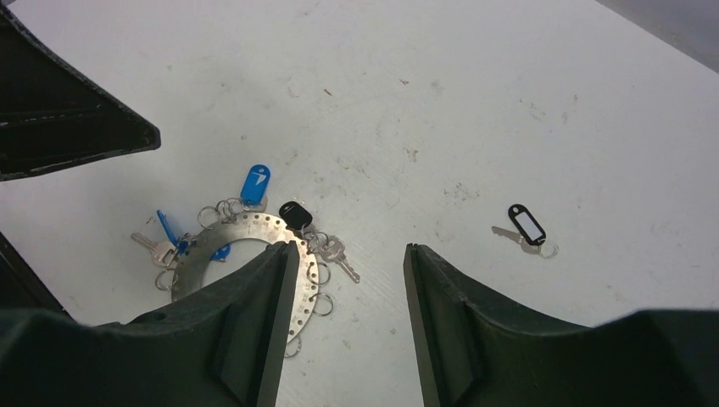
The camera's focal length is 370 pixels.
In the depth comparison of point (530, 224) and point (39, 114), the closer one is point (39, 114).
The camera is separated from point (451, 73) by 0.446 m.
Of point (219, 36) and point (397, 259), the more remote from the camera is point (219, 36).
